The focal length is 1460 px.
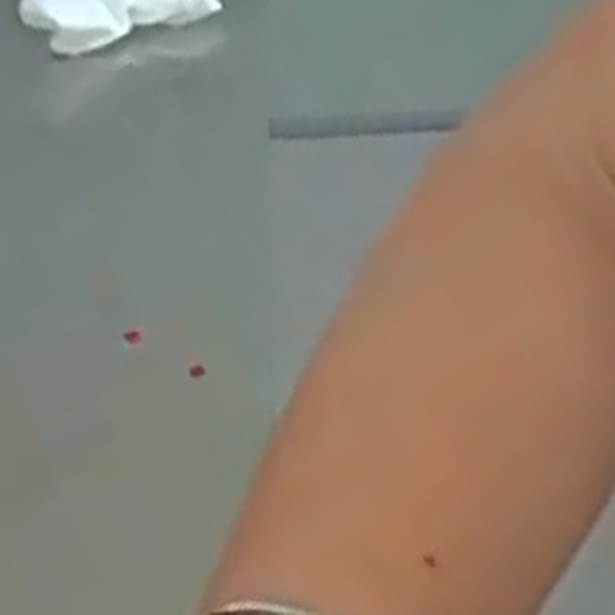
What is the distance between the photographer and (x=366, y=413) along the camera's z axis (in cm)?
30.9

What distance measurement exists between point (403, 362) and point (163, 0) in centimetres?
37.3

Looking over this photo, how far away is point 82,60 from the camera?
2.031 feet

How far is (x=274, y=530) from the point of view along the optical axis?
30.5 cm

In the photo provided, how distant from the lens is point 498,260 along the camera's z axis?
315 millimetres

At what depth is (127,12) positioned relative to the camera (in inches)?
24.77

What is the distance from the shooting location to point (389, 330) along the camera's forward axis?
1.026 ft

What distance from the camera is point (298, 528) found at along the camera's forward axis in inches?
12.04

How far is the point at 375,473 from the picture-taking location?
31.0 centimetres

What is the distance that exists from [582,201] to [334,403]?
0.226 ft

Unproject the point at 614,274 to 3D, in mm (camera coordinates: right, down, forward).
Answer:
(65, -7, 320)

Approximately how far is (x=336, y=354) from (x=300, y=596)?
0.166ft

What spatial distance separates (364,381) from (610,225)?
6.3cm

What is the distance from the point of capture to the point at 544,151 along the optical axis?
0.32m

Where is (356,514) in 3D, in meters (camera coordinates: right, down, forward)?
(0.010, 0.043, 0.310)

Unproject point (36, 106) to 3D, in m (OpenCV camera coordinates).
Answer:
(-0.114, -0.085, 0.606)

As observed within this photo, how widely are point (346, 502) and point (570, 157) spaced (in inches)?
3.49
